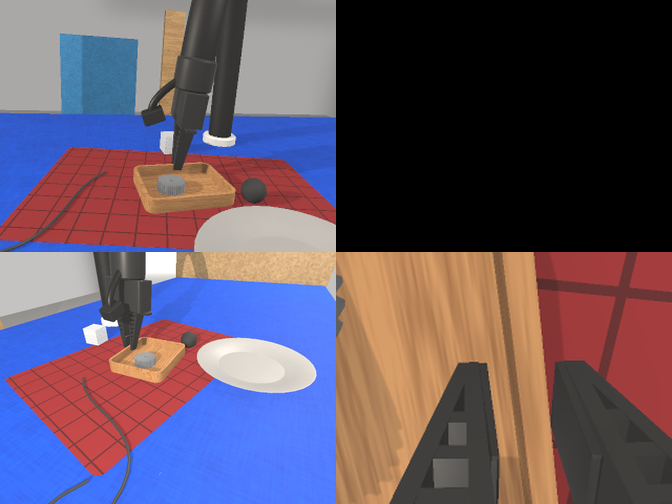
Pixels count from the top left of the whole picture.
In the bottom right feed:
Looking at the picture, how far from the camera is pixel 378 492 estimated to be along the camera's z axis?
0.132 meters

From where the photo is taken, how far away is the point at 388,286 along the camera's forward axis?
10.8 centimetres

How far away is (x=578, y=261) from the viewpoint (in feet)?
0.377

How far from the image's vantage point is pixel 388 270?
0.107 meters

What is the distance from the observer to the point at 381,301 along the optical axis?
0.110m

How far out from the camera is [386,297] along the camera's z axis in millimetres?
109

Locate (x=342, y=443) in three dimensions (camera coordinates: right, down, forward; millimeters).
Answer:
(-42, 17, 124)

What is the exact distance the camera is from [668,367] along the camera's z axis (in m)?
0.130

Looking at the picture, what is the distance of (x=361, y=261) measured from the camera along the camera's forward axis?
0.345 ft

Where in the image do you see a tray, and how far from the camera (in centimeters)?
(386, 351), 11.5 centimeters

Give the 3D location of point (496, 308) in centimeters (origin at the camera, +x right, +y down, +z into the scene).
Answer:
(-0.2, -1.6, 11.4)
